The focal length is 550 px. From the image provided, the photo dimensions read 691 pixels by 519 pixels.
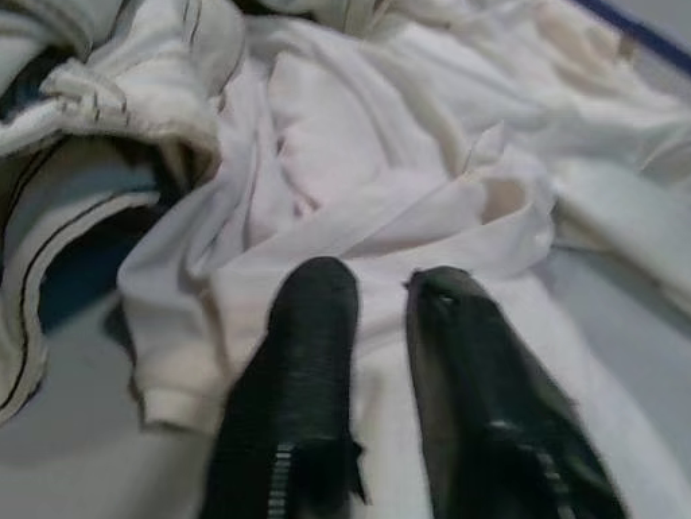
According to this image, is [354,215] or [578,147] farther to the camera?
[578,147]

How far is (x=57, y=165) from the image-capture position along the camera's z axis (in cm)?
14.2

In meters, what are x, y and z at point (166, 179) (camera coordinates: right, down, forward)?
(-0.052, -0.023, 0.156)

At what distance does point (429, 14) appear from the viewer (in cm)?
27.4

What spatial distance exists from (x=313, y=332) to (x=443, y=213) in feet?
0.365

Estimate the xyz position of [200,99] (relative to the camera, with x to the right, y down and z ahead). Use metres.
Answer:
(-0.040, -0.044, 0.149)

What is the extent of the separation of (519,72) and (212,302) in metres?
0.190

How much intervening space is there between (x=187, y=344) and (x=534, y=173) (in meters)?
0.140

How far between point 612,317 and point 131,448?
0.148 meters

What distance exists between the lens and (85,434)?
14.5 centimetres

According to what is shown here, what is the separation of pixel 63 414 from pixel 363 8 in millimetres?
212

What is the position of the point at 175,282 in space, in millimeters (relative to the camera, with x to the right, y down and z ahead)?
(-48, 6, 152)

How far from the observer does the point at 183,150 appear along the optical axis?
0.156m

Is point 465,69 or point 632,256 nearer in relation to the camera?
point 632,256

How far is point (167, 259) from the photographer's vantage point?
152 mm

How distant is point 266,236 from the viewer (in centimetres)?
16.3

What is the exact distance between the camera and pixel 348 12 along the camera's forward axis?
0.256 m

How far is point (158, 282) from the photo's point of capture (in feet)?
0.494

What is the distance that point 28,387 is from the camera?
145 mm

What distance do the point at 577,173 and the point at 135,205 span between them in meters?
0.161
